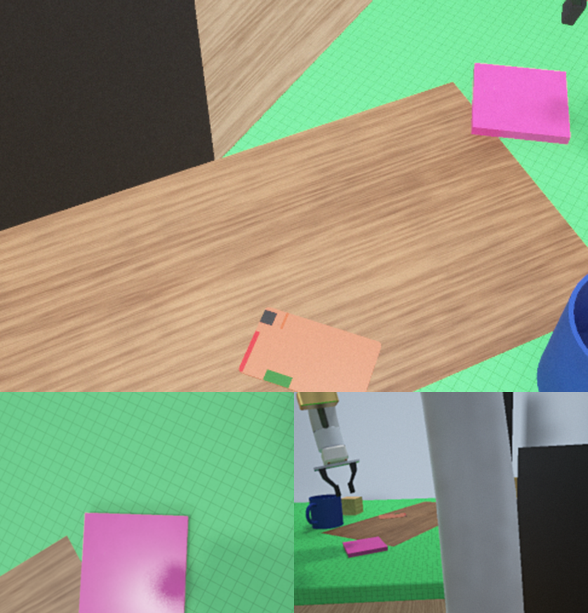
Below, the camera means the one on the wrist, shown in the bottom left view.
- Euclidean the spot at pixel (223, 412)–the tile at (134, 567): 136 mm
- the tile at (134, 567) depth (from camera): 276 mm
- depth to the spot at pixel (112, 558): 280 mm
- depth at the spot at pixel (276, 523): 270 mm
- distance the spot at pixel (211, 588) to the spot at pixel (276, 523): 68 mm
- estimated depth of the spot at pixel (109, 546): 282 mm
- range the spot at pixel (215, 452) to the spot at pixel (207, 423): 23 mm
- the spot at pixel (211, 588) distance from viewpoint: 273 mm
